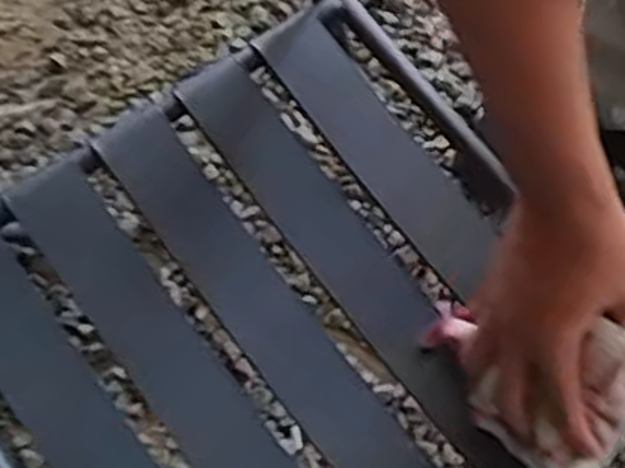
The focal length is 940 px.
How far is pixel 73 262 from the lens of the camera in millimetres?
675

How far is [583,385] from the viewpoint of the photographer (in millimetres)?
548

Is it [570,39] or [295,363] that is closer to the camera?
[570,39]

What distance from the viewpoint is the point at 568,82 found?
1.580ft

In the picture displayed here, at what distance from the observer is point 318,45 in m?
0.73

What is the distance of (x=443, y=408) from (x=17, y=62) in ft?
2.67

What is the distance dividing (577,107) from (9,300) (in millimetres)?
405

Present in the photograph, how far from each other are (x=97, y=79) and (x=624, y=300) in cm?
83.6

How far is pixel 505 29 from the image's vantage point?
0.46 metres

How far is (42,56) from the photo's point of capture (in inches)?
48.36

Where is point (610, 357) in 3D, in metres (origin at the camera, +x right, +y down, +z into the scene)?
(0.177, 0.073, 0.541)

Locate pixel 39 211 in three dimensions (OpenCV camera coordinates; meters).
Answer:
(-0.188, -0.017, 0.681)

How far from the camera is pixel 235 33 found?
1.21 meters

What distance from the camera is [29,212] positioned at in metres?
0.68

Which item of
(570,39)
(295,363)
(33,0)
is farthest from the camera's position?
(33,0)

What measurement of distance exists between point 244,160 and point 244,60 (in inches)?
2.95

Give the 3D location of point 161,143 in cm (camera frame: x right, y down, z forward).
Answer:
(-10.9, -6.7, 70.4)

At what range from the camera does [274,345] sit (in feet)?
2.23

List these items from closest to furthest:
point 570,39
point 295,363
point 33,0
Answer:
point 570,39
point 295,363
point 33,0

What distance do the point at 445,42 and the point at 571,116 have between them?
0.72 m

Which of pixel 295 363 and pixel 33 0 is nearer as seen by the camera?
pixel 295 363

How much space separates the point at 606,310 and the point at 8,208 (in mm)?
410
